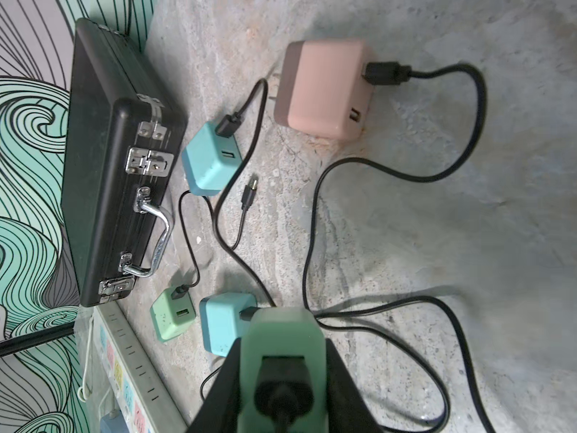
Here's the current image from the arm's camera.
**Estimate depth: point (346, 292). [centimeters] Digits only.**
14.8

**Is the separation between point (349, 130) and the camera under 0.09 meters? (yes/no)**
no

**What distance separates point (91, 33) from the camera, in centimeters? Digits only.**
26.0

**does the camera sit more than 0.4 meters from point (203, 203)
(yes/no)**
no

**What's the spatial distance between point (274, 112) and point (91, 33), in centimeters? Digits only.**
28.0

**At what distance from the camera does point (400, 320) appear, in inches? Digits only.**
5.1

